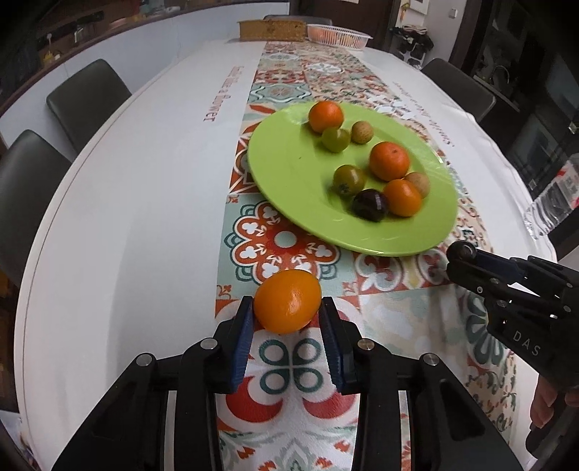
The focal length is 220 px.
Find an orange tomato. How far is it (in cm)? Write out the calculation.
Pixel: (286, 301)
Edge pixels: (262, 326), (313, 275)
Size in pixels = √((313 - 262)² + (326 - 275)²) = 72 px
Physical size ≈ 3.6 cm
Distance = focal length × physical size / size in pixels = 220 × 3.6 / 72 = 11.0 cm
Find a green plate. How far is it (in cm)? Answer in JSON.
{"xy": [292, 169], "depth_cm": 19.4}
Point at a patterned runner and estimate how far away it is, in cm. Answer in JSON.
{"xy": [288, 419], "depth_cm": 11.0}
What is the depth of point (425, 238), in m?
0.15
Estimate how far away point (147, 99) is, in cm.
31.1
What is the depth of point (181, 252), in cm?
16.2
